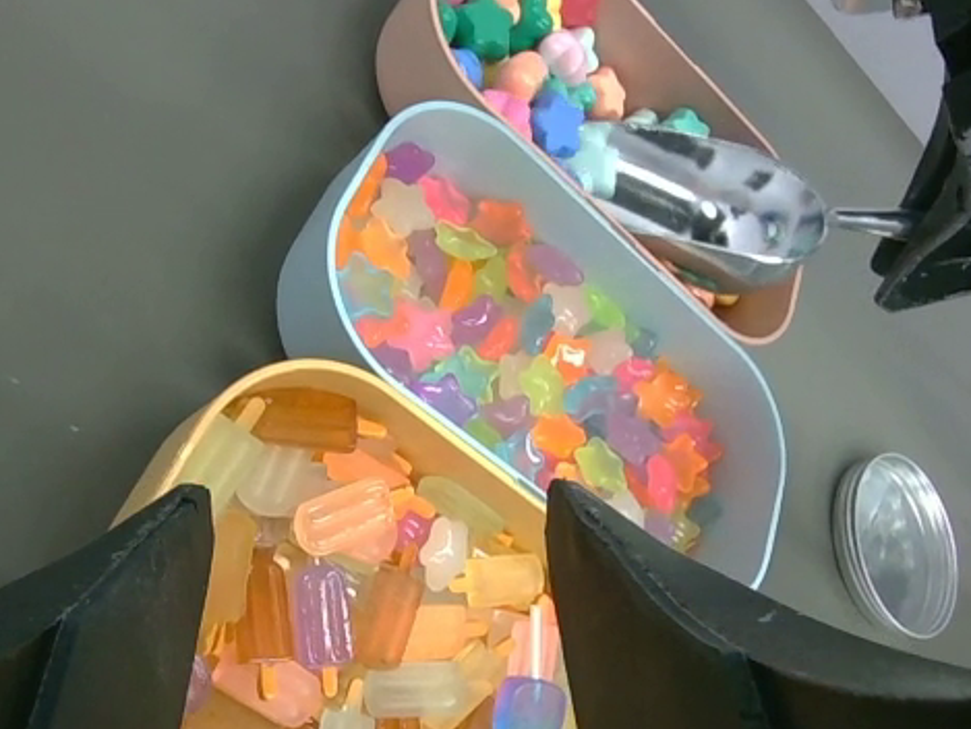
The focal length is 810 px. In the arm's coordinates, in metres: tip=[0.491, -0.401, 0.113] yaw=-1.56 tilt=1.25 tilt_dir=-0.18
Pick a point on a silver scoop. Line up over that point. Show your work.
Silver scoop: at (713, 206)
Where the gripper would land: (251, 548)
Gap right in the image: about 0.164 m
Gap up in the image: about 0.133 m
Image right, in the arm's axes = (cos(yaw), sin(yaw)) = (cos(-1.56), sin(-1.56)) = (0.011, -1.000)
Image up, in the arm's axes = (-sin(yaw), cos(yaw)) = (1.000, 0.011)
Move = gap right * image right + gap up * image up = 0.164 * (0.011, -1.000) + 0.133 * (1.000, 0.011) = (0.135, -0.163) m
Target = tip + move = (0.491, -0.401) + (0.135, -0.163) = (0.626, -0.564) m
Length of the move = sqrt(0.135^2 + (-0.163)^2) = 0.212 m
Already lined up (within 0.02 m)? 0.212 >= 0.02, so no
